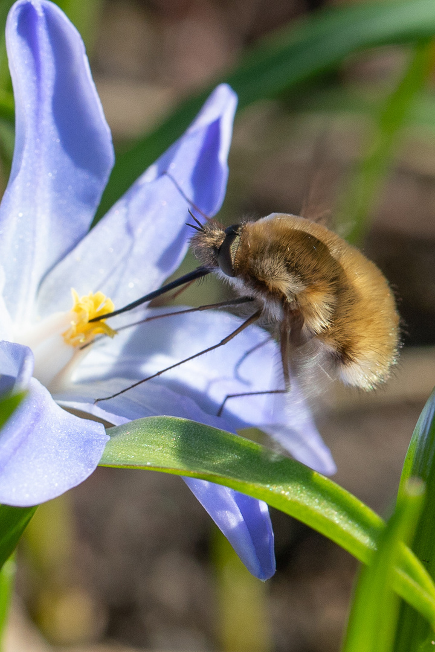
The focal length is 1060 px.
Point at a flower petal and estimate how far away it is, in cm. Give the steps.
Location: (212, 378)
Endpoints: (103, 341), (333, 460)
Size in the image = √((333 − 103)² + (460 − 341)²) = 259 px
True size ≈ 1.2 cm
Distance from the camera = focal length × true size / size in the image = 1060 × 1.2 / 259 = 4.9 cm
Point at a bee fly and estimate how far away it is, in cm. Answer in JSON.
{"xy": [301, 294], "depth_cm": 4.3}
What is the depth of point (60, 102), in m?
0.046
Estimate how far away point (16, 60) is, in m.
0.044
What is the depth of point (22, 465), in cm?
3.6
